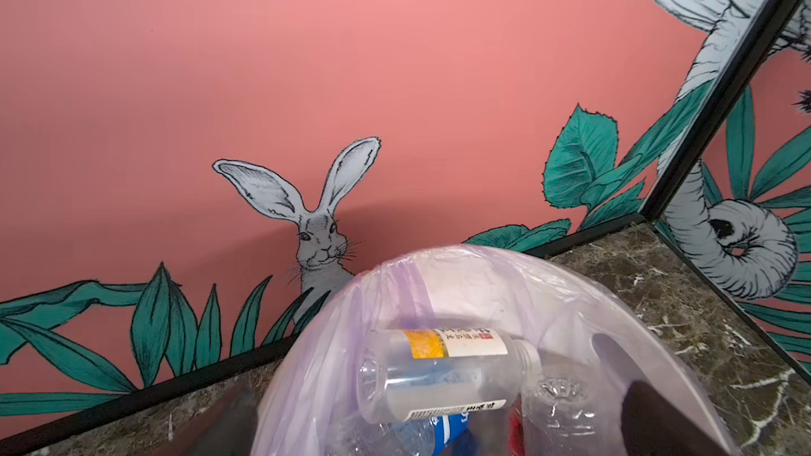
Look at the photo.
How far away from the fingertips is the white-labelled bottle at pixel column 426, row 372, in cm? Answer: 19.6 cm.
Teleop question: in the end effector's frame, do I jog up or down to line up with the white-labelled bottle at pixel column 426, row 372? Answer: Down.
